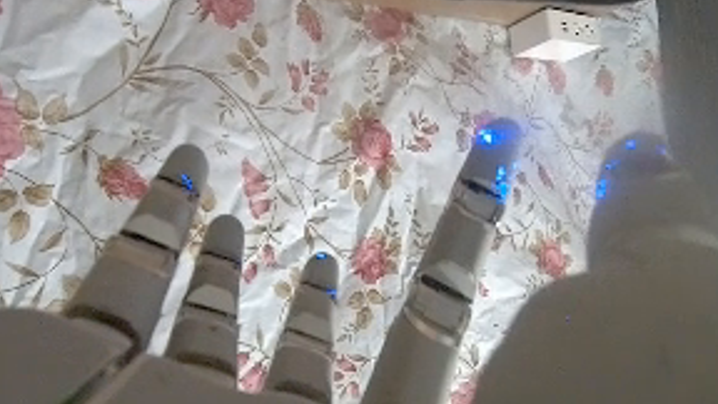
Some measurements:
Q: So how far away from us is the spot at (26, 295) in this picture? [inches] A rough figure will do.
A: 18 inches.
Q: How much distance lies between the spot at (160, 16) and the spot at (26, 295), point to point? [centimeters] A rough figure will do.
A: 27 centimeters.
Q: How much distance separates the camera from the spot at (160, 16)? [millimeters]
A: 565 millimeters.
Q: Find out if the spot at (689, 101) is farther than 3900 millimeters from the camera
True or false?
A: False.
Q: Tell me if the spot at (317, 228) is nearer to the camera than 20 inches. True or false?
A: False.
